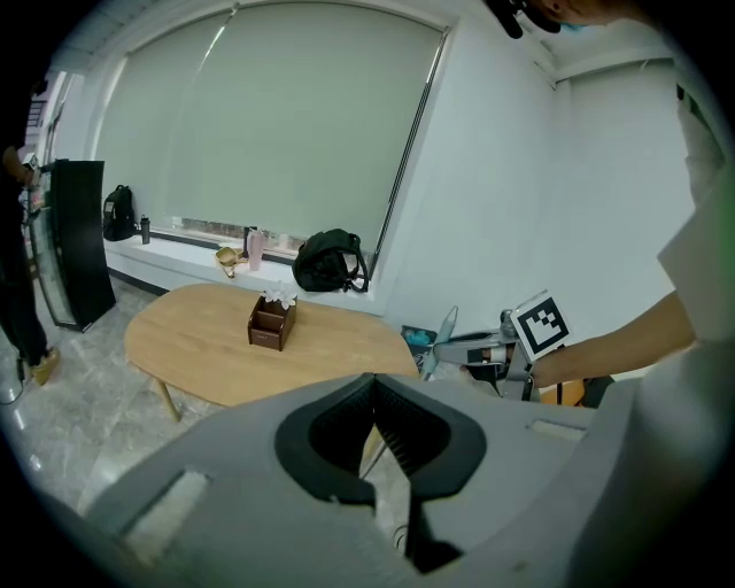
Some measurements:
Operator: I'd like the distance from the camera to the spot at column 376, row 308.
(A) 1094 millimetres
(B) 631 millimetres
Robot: A
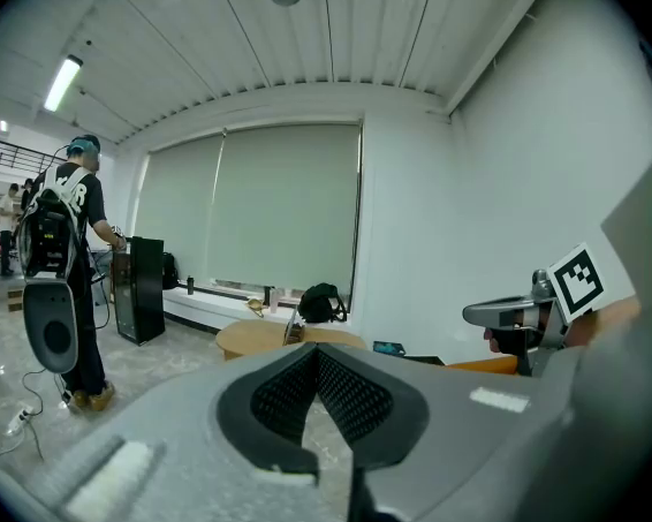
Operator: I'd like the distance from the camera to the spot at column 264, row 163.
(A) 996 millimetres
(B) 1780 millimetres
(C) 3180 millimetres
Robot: B
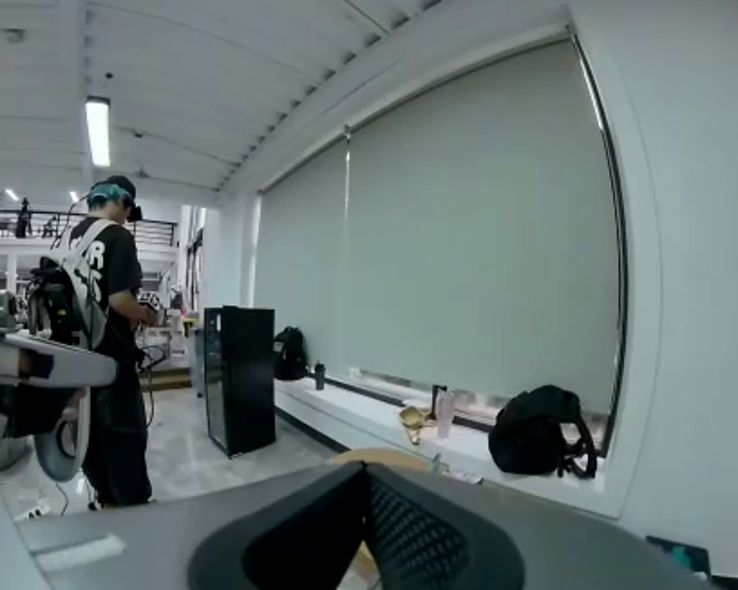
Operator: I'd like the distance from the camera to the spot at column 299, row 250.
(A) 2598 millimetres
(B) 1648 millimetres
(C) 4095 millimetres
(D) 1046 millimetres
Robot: A
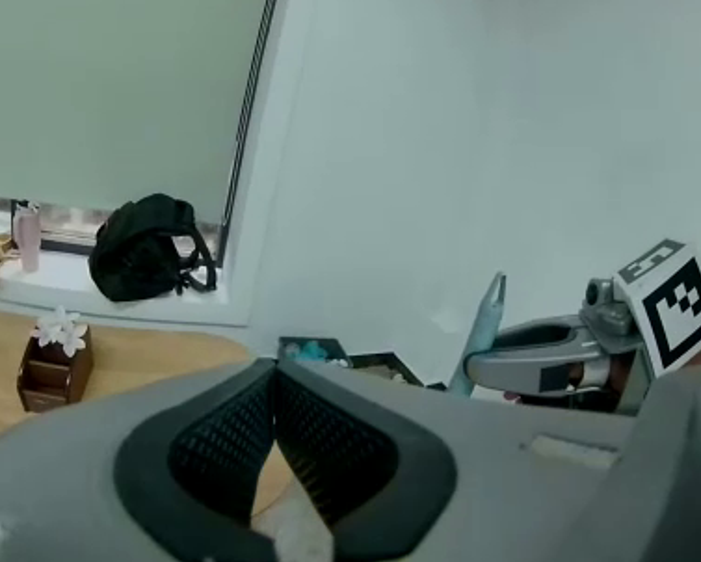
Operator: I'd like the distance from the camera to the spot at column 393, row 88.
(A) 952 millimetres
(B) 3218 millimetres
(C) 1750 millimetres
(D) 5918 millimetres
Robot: A
